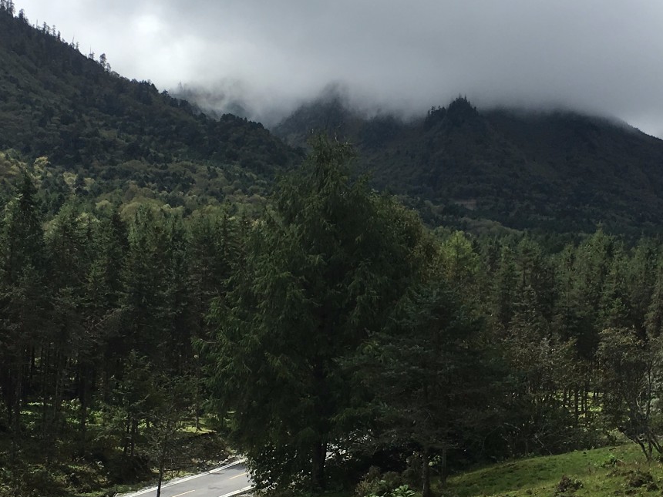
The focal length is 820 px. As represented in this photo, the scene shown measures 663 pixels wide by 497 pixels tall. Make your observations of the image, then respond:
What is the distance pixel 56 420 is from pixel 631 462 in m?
54.9

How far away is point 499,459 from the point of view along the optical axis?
44.3 metres

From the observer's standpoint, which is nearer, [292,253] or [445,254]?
[292,253]

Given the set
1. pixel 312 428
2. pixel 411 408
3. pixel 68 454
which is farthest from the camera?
pixel 68 454

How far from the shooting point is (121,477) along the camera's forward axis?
243 ft

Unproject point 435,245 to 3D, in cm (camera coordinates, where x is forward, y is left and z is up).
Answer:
(5991, -760, 5)

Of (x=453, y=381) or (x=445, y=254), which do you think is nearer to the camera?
(x=453, y=381)

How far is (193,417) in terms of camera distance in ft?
243

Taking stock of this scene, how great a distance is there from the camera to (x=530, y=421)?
150 feet

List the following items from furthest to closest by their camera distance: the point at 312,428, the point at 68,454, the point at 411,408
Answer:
the point at 68,454
the point at 312,428
the point at 411,408

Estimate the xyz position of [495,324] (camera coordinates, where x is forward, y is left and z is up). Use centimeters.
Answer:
(5264, -1065, -506)

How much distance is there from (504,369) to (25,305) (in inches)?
1853

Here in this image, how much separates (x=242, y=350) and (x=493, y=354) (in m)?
13.8

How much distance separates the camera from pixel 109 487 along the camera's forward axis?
2795 inches

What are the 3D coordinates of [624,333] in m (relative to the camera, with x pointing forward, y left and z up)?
(46.21, -16.76, -4.94)

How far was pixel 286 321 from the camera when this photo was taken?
43.6 metres

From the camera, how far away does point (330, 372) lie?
42.5m

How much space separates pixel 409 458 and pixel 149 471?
41957 mm

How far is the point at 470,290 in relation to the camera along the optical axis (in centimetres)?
6035

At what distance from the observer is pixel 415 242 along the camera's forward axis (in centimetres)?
5364

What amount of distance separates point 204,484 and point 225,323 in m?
27.1

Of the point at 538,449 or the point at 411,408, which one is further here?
the point at 538,449

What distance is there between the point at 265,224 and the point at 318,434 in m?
13.1
